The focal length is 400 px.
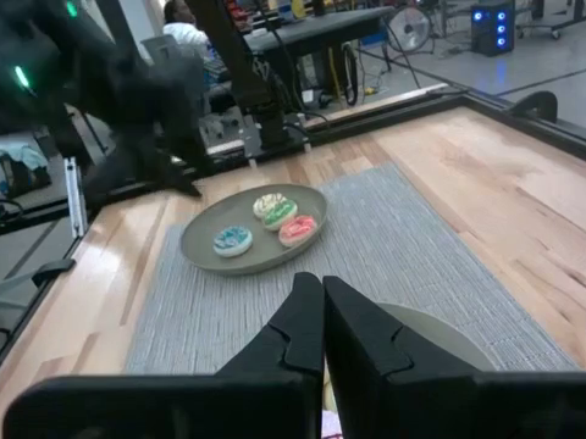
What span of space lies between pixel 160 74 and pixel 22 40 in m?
0.103

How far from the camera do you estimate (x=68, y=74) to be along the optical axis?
30.5cm

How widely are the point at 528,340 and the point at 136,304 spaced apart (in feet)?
1.292

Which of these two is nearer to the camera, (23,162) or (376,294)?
(376,294)

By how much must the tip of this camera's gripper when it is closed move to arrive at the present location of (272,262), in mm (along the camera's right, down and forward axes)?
(-30, 29, 330)

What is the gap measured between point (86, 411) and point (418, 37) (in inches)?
206.23

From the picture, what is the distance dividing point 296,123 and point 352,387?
2.455 feet

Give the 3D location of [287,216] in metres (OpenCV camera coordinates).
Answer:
(-0.007, -0.004, 0.497)

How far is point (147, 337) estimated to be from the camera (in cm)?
40.2

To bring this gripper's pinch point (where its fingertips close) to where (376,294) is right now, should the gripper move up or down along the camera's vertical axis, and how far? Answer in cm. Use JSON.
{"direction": "down", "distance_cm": 5.3}

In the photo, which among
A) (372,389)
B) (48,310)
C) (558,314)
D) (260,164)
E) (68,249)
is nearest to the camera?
(372,389)

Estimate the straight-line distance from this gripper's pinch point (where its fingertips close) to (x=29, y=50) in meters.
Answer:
0.292

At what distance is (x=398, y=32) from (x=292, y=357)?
16.920 ft

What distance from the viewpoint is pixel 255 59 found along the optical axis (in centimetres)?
64.5

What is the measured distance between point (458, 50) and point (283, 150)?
14.544 feet

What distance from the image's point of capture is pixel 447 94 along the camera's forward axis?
2.560 feet

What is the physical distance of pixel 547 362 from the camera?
283mm

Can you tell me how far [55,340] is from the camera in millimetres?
433

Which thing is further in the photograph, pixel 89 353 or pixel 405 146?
pixel 405 146

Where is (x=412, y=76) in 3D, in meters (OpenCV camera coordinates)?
(1.158, -1.398, 3.881)

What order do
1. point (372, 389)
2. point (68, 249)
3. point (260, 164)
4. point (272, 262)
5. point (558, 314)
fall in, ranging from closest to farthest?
point (372, 389) < point (558, 314) < point (272, 262) < point (68, 249) < point (260, 164)

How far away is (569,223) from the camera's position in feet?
1.325

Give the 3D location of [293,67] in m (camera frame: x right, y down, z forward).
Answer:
(0.001, -0.484, 1.263)

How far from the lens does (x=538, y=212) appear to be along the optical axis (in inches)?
16.93

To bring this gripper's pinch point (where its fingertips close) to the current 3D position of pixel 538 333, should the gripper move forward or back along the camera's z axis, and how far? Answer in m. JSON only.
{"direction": "forward", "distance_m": 0.195}

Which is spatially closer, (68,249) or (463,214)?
(463,214)

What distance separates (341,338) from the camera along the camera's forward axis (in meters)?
0.080
